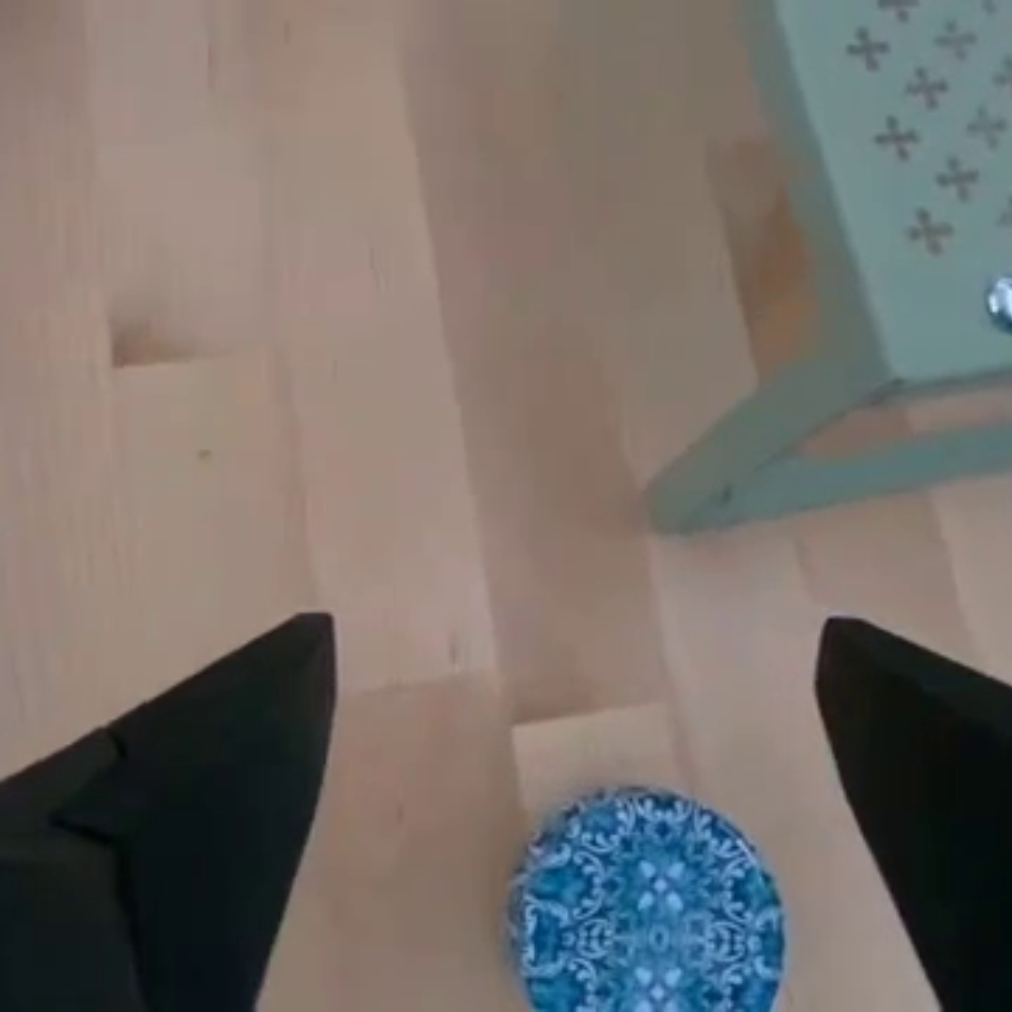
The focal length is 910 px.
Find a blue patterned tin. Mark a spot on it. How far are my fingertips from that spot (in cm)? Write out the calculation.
Where the fingertips would meet: at (590, 654), depth ≈ 10.9 cm
Blue patterned tin: at (647, 900), depth ≈ 20.1 cm
Forward = object depth - fingertip depth = 20.1 - 10.9 = 9.2 cm
Right of the fingertips ≈ 2.2 cm
Down from the fingertips ≈ 7.0 cm
Total distance = √(forward² + right² + down²) = √(9.2² + 2.2² + 7.0²) = 11.8 cm
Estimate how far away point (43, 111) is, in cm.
26.2
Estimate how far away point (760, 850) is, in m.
0.243
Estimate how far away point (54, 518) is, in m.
0.237
